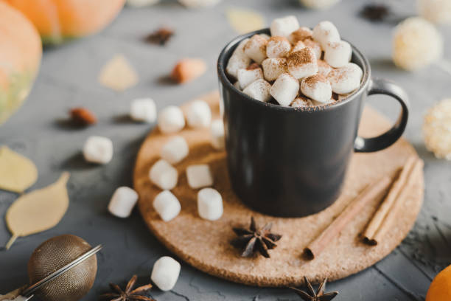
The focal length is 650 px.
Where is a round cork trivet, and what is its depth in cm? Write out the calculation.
Position in the image: (295, 232)
Edge pixels: (141, 212), (415, 218)
Apparent size = sqrt((415 - 141)^2 + (218 - 212)^2) = 274 px
True size ≈ 17.4 cm
Distance from the camera = focal length * true size / apparent size = 650 * 17.4 / 274 = 41.3 cm
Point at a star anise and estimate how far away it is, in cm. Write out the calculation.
Position in the image: (256, 239)
Edge pixels: (232, 240), (281, 237)
Apparent size = sqrt((281 - 232)^2 + (240 - 237)^2) = 49 px
True size ≈ 3.0 cm
Distance from the camera = focal length * true size / apparent size = 650 * 3.0 / 49 = 39.8 cm
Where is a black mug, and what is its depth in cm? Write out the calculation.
Position in the image: (297, 142)
Edge pixels: (228, 160), (407, 114)
Apparent size = sqrt((407 - 228)^2 + (160 - 114)^2) = 185 px
True size ≈ 11.0 cm
Distance from the camera = focal length * true size / apparent size = 650 * 11.0 / 185 = 38.6 cm
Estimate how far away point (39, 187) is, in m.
0.452
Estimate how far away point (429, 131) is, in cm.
45.6
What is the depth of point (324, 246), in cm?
40.0
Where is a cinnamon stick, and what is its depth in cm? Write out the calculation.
Position in the image: (346, 217)
Edge pixels: (305, 257), (388, 176)
Apparent size = sqrt((388 - 305)^2 + (257 - 176)^2) = 116 px
True size ≈ 7.4 cm
Distance from the camera = focal length * true size / apparent size = 650 * 7.4 / 116 = 41.5 cm
